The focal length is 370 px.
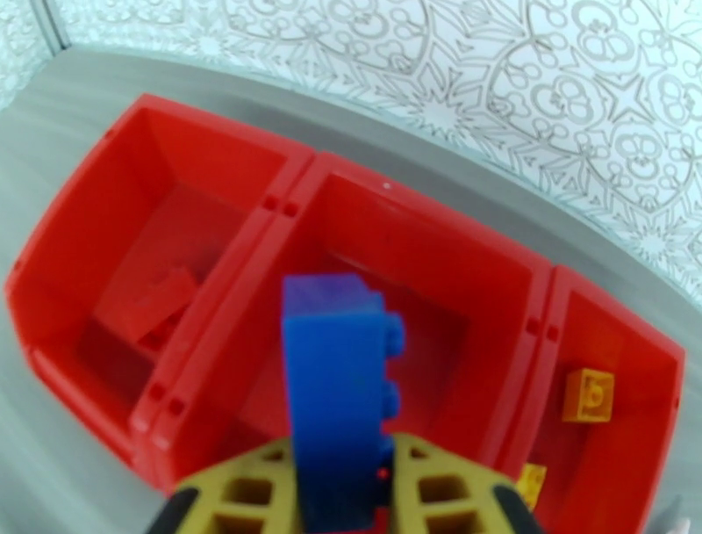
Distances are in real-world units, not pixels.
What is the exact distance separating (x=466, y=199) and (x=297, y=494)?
23.0 cm

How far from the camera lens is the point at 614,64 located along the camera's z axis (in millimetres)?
157

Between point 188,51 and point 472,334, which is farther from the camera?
point 188,51

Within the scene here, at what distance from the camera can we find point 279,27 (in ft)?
0.857

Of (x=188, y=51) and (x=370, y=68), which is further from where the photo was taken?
(x=188, y=51)

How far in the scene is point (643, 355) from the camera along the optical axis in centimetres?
14.9

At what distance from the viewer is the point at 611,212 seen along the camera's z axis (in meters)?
0.263

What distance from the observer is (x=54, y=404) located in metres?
0.171

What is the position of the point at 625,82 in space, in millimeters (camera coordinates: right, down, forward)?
(189, -126, 162)

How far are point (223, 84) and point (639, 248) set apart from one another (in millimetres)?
427

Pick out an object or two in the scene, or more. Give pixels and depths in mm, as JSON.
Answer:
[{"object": "blue brick", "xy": [338, 386], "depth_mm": 66}]

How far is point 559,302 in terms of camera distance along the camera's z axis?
13.8cm

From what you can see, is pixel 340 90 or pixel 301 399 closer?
pixel 301 399

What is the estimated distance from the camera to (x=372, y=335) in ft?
0.215

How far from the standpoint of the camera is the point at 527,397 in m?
0.123

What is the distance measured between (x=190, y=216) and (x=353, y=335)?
0.659 ft

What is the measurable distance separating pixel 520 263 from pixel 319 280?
0.104 meters

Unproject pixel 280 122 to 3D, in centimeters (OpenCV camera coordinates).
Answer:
(-5.3, -11.6, 27.1)
